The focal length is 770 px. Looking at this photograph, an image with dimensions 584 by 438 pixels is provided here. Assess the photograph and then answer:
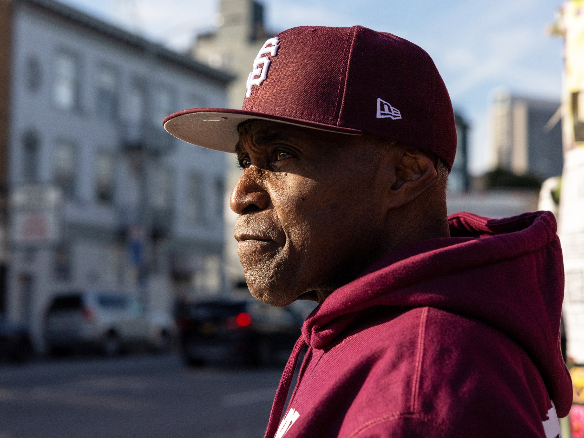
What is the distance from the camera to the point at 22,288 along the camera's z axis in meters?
25.4

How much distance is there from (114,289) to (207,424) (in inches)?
821

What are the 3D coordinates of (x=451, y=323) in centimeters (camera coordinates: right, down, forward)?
(24, 15, 114)

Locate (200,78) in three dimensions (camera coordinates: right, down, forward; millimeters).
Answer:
(-4169, -6398, 34951)

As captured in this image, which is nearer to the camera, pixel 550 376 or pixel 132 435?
pixel 550 376

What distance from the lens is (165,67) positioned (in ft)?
108

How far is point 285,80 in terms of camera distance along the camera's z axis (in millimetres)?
1418

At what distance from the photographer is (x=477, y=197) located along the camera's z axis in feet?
28.4

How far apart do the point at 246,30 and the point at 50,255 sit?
2654cm

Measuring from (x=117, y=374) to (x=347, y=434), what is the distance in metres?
15.4

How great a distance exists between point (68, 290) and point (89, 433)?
62.7 feet

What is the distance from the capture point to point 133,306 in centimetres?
2328

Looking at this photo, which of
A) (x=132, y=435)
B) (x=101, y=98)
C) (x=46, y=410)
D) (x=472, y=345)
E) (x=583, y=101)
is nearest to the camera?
(x=472, y=345)

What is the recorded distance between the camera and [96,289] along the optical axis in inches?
1032

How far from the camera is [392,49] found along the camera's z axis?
1.44 m

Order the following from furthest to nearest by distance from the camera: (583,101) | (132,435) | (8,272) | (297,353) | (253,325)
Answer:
(8,272), (253,325), (132,435), (583,101), (297,353)

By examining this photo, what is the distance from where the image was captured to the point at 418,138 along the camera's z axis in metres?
1.42

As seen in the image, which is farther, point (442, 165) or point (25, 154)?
point (25, 154)

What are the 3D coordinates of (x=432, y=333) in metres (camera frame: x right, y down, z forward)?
(0.20, 0.17, 1.12)

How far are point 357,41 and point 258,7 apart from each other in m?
50.4

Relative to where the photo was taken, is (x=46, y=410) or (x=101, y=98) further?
(x=101, y=98)

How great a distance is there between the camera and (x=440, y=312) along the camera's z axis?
45.8 inches

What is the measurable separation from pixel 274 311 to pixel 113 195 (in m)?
14.3
